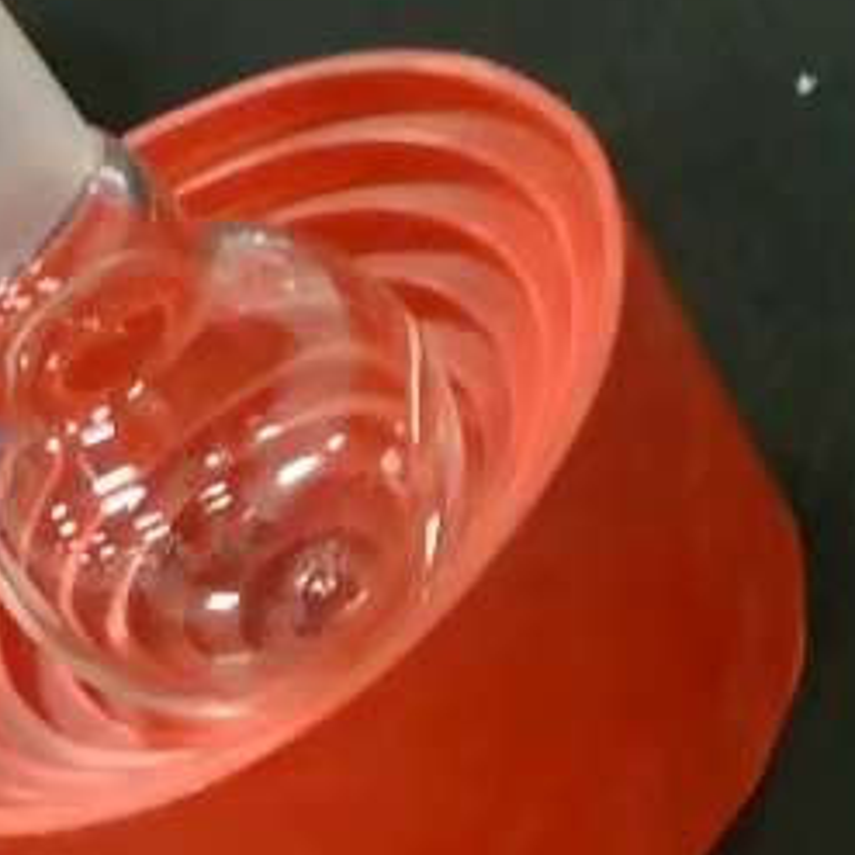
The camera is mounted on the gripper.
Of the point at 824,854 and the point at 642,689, the point at 824,854 is lower.
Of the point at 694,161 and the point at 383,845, the point at 694,161 is lower.
